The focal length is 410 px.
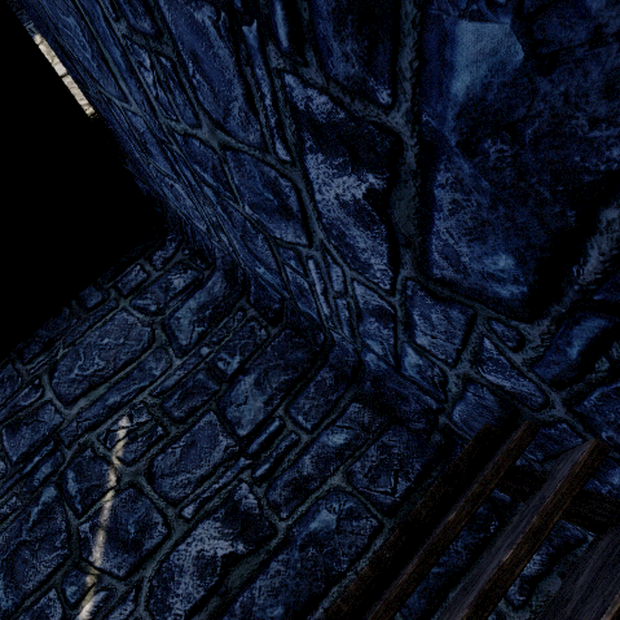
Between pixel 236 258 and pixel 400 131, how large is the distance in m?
3.35

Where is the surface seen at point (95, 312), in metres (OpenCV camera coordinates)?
(-2.76, 0.04, 5.25)

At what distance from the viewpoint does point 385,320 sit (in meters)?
2.66

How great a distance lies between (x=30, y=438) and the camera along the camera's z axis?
14.9ft

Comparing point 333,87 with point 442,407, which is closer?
point 333,87

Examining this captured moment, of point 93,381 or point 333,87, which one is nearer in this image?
point 333,87

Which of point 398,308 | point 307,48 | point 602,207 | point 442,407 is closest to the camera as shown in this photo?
point 602,207

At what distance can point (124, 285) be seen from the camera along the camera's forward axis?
17.7 feet

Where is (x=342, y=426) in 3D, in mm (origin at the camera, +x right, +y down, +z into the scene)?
(314, 1147, 4016)

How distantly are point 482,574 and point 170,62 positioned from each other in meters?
2.80

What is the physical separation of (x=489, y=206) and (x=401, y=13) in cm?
59

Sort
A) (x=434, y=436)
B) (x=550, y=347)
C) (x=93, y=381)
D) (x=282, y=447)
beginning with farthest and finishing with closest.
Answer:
(x=93, y=381), (x=282, y=447), (x=434, y=436), (x=550, y=347)

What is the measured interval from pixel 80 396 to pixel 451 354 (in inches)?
167

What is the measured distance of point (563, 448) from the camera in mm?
2124

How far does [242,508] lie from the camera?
3.80 m

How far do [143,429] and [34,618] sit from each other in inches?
73.3

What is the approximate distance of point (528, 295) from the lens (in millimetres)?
1492

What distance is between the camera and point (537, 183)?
1145mm

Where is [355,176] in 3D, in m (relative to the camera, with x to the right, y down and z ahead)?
(0.19, -0.55, 1.75)

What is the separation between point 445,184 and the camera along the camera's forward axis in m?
1.40

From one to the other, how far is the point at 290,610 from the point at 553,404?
9.27 feet

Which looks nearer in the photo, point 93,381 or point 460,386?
point 460,386

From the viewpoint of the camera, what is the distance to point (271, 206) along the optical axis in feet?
8.81
